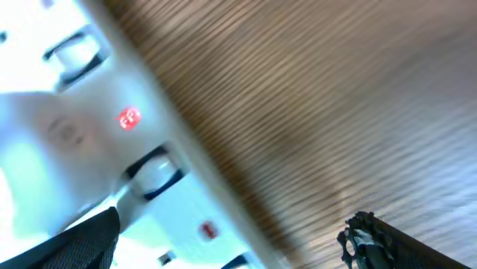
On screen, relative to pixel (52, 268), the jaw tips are higher.
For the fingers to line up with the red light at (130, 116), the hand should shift 1.6 in left.
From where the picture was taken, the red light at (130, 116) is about 3.7 in away.
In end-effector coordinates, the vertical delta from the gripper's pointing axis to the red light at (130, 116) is 1.5 in up.
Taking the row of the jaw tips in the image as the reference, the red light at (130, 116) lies above it.
